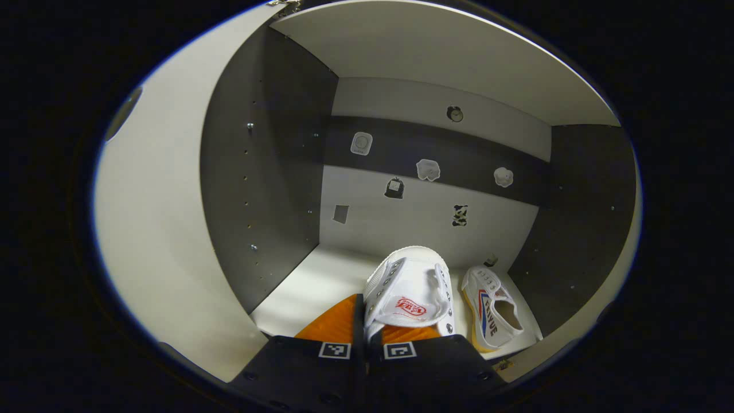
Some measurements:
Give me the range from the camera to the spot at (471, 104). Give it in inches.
10.1 inches.
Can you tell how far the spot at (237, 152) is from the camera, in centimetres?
13.7 centimetres.
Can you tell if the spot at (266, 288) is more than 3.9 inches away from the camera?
Yes.
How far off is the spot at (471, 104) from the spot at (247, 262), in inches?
18.4 inches.
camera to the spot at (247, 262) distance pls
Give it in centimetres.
18.3 centimetres.
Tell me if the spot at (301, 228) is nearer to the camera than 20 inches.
Yes.
